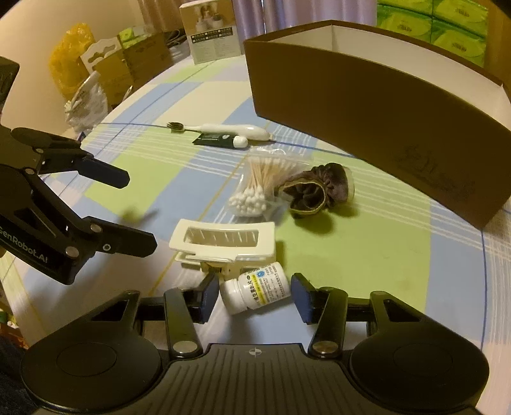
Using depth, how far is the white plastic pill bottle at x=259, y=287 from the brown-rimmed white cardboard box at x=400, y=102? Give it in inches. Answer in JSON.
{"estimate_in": 7.6}
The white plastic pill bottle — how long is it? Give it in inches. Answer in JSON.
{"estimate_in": 1.8}
